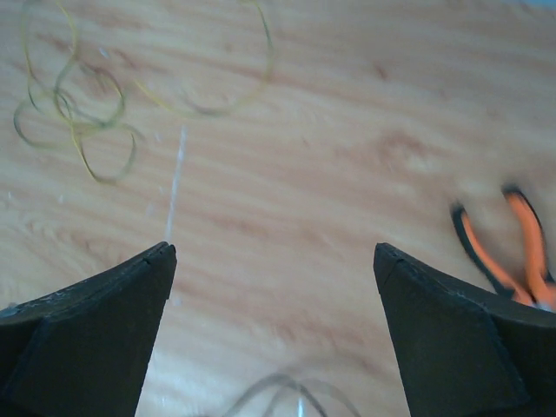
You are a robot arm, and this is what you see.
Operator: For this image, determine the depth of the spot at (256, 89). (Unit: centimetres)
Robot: Around 32.5 centimetres.
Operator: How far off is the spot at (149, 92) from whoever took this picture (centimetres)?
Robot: Around 34.4 centimetres.
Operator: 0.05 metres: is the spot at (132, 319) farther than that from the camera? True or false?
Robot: True.
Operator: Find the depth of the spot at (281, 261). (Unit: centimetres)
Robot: Around 31.4 centimetres.
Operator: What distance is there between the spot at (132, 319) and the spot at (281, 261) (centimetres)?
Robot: Around 21.3 centimetres.
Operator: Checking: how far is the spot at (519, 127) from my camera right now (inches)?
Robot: Around 11.2 inches.
